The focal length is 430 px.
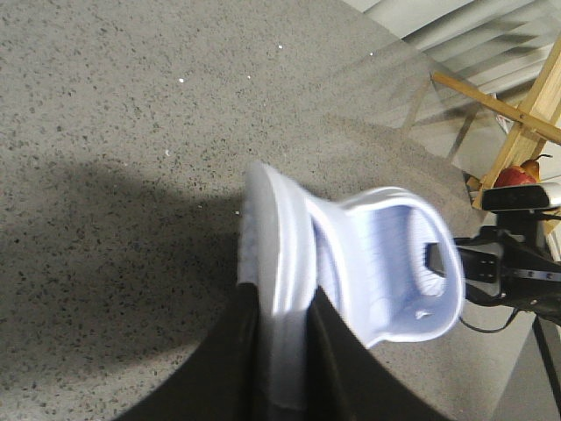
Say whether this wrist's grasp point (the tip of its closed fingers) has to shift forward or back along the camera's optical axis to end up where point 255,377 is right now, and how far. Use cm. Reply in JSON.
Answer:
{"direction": "back", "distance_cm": 2.2}

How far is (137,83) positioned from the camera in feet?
0.944

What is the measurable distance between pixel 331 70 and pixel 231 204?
0.286 meters

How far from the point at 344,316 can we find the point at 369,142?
386mm

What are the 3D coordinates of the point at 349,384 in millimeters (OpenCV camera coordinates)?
(11, 31, 70)

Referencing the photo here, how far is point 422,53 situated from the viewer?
917 mm

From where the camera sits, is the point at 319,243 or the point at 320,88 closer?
the point at 319,243

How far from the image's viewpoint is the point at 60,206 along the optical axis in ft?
0.741

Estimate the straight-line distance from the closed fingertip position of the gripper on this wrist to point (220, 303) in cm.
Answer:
18.7

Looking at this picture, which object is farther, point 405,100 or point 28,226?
point 405,100

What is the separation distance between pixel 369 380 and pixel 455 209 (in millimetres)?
808

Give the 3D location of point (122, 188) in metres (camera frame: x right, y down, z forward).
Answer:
(-0.094, -0.003, 0.258)

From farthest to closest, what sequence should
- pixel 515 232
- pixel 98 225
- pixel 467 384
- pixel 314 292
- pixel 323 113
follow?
pixel 467 384, pixel 323 113, pixel 515 232, pixel 98 225, pixel 314 292

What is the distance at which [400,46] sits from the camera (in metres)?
0.808

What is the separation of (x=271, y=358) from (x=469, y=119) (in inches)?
47.01

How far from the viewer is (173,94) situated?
0.312 metres

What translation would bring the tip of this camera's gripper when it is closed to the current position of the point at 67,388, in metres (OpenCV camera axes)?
(-0.101, 0.059, 0.090)

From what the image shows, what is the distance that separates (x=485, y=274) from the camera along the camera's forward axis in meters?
0.378

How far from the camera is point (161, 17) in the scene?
32.4 cm

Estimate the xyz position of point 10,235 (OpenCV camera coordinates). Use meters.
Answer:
(-0.126, 0.020, 0.204)

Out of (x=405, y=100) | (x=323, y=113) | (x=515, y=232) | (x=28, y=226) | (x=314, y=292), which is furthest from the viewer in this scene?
(x=405, y=100)

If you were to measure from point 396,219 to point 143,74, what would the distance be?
0.710ft

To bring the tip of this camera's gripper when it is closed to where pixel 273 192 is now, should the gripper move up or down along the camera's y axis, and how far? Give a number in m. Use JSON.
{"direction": "up", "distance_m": 0.033}

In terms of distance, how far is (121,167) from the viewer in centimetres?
26.1

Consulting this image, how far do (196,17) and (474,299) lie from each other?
0.338 metres

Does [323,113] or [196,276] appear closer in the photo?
[196,276]

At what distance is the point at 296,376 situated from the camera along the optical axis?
3.81 inches
